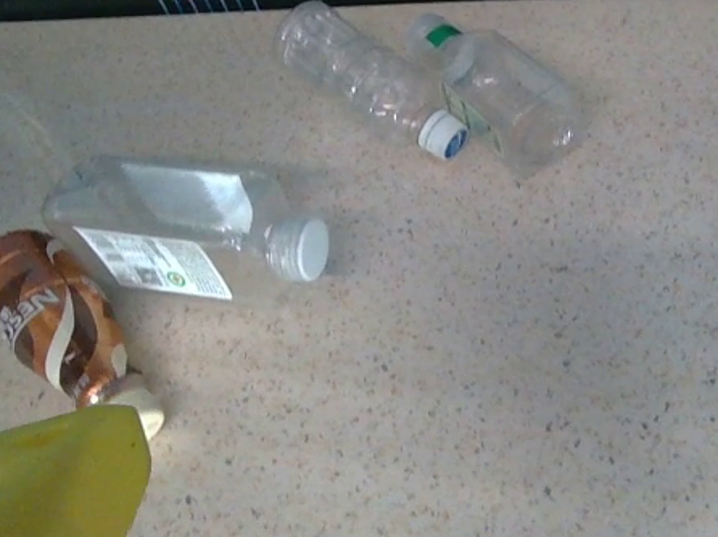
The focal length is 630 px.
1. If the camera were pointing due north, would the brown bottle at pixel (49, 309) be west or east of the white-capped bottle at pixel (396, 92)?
west
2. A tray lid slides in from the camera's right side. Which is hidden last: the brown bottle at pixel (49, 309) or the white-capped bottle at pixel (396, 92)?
the brown bottle
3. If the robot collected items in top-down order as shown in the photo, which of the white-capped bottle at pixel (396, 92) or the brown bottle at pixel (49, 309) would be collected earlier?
the white-capped bottle
